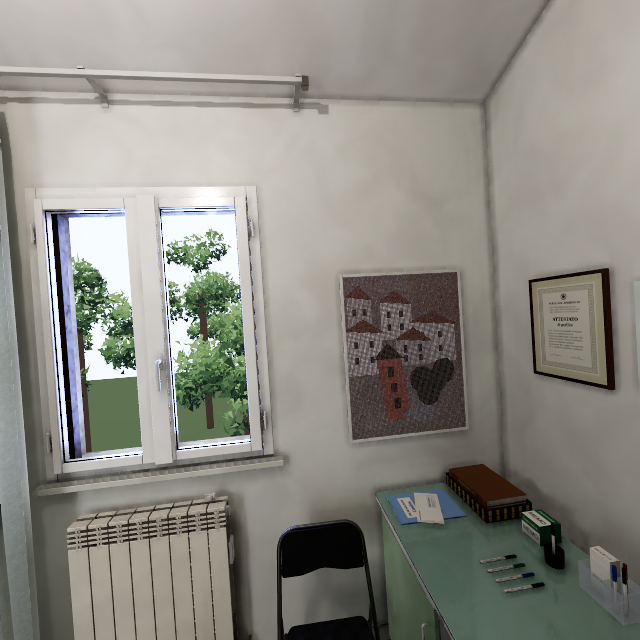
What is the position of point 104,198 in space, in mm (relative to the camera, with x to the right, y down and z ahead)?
(-970, -547, 1398)

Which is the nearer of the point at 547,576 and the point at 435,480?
the point at 547,576

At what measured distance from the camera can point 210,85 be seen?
4.733 ft

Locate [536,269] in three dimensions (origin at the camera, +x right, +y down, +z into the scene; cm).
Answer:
(98.0, -22.9, 140.6)

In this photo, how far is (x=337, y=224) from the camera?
157.3cm

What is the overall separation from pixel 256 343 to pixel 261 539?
0.969m

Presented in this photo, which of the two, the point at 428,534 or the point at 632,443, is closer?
the point at 632,443

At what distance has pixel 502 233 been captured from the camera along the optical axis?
63.00 inches

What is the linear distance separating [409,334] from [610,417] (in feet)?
2.664

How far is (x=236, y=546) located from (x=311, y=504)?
1.341ft

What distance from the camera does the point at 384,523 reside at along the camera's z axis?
5.071ft

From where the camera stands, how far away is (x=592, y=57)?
3.634ft

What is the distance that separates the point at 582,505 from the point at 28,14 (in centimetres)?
283.9

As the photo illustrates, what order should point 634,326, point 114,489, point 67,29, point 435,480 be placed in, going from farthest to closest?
point 435,480 → point 114,489 → point 67,29 → point 634,326

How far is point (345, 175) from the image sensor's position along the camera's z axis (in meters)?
1.577

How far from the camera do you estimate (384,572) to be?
63.59 inches

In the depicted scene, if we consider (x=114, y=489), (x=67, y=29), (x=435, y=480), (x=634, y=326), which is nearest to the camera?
(x=634, y=326)

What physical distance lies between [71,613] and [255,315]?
62.95 inches

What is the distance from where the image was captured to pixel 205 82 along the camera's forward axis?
1.428m

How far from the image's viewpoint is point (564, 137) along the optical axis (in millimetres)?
1232

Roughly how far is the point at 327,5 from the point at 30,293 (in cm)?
173.3

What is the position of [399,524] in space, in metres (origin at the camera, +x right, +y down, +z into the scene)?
(0.343, 0.882, 1.339)

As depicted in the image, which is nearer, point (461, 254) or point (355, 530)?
point (355, 530)
